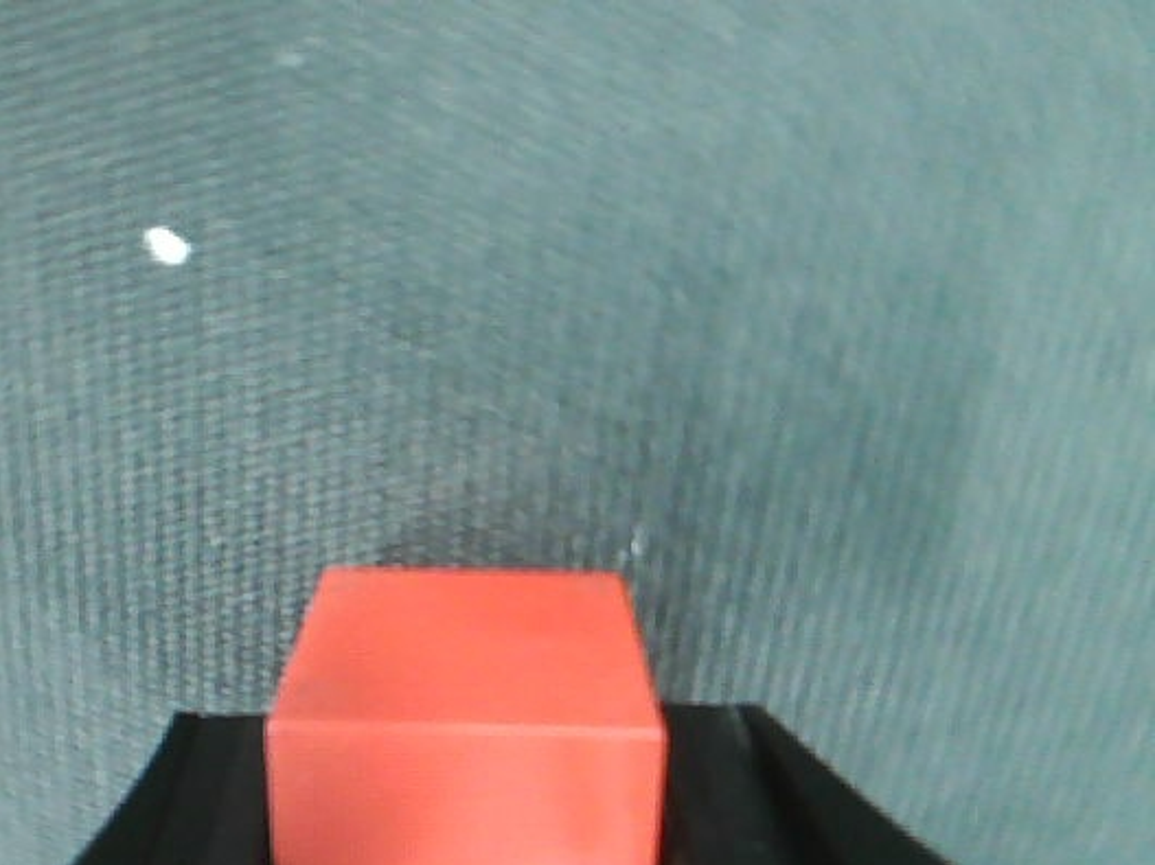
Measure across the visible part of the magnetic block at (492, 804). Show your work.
Actual span: about 3.4 cm
Opposite edges: (271, 800), (661, 808)
Span in pixels = sqrt((661 - 271)^2 + (808 - 800)^2) = 390 px
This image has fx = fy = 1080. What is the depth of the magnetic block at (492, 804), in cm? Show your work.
Distance = focal length * actual span / span in pixels = 1080 * 3.4 / 390 = 9.4 cm
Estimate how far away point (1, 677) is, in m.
0.14
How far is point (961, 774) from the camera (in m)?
0.14
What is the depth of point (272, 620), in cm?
13.4
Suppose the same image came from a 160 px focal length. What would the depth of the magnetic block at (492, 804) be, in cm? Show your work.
Distance = focal length * actual span / span in pixels = 160 * 3.4 / 390 = 1.4 cm
